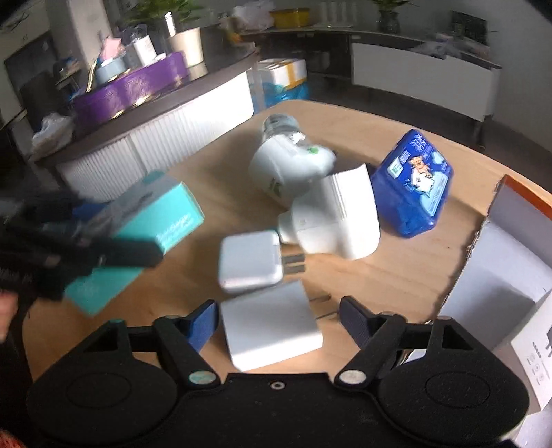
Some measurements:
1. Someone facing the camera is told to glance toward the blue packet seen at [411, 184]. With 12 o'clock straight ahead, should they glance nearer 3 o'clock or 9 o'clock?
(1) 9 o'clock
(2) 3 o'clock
1
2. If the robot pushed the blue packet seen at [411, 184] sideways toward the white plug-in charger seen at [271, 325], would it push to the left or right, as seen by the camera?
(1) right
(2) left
2
